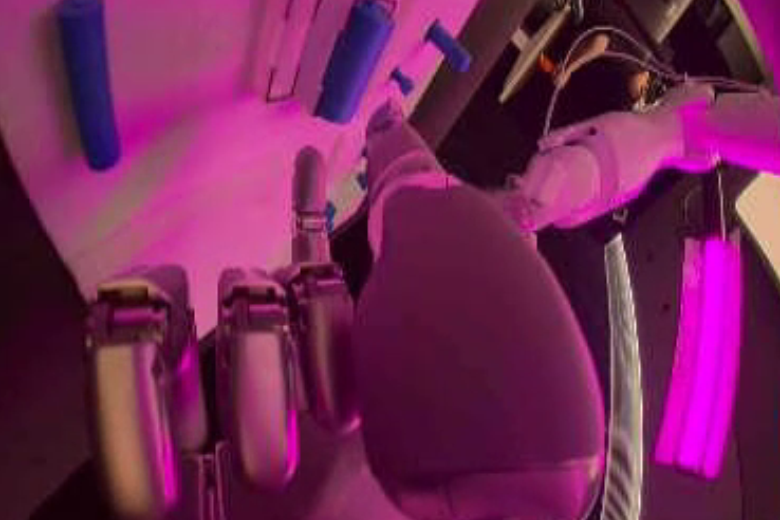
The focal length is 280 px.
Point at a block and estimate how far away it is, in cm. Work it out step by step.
Position in the image: (360, 56)
Opposite edges: (335, 50), (376, 69)
Span in the image = √((376 − 335)² + (69 − 50)²) = 45 px
Real span ≈ 2.4 cm
Distance = focal length × real span / span in the image = 280 × 2.4 / 45 = 14.9 cm
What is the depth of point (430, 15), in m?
0.219
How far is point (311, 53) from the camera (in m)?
0.137
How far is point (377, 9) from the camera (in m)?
0.130
